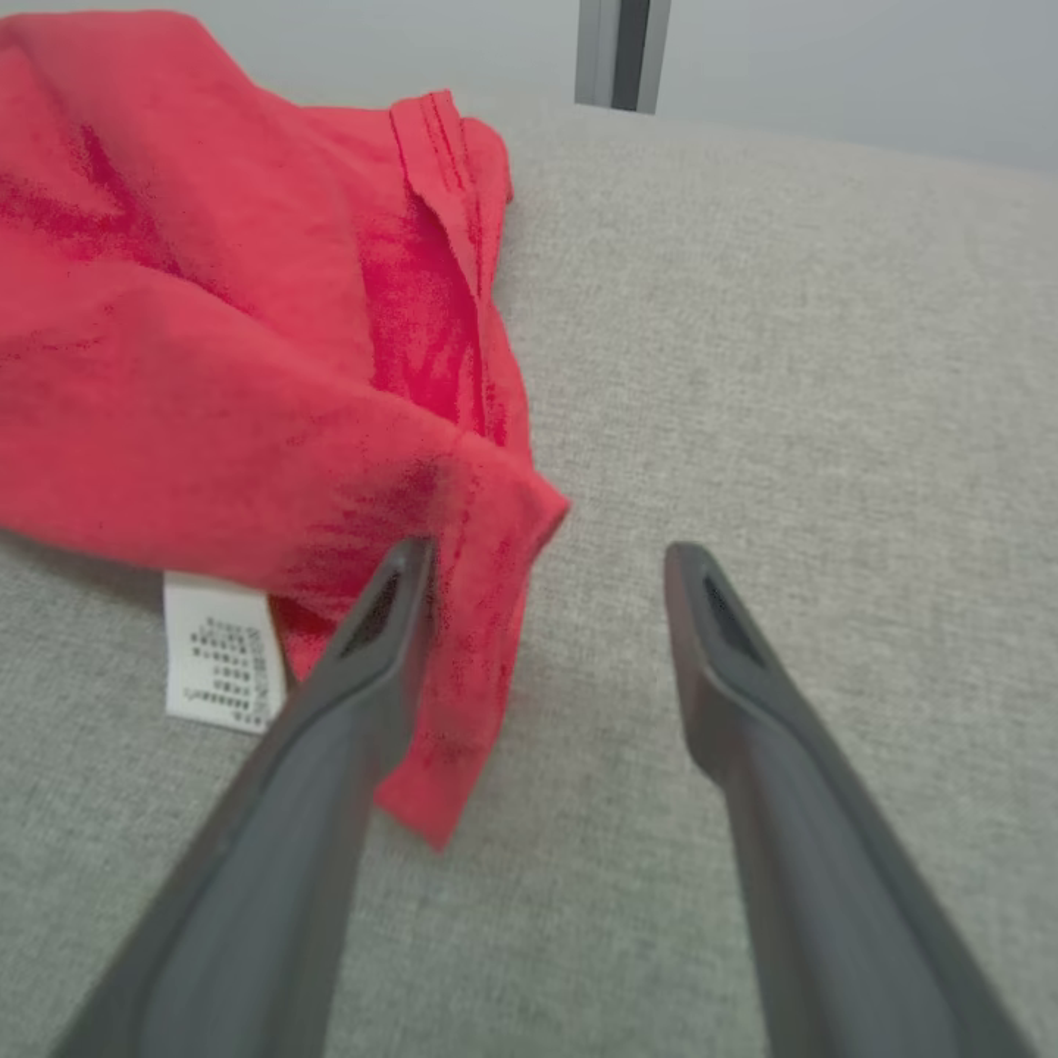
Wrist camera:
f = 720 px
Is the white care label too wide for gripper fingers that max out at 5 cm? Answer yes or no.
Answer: no
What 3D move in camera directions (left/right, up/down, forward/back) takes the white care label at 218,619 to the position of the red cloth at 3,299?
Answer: left 7.0 cm, up 7.6 cm, forward 3.4 cm
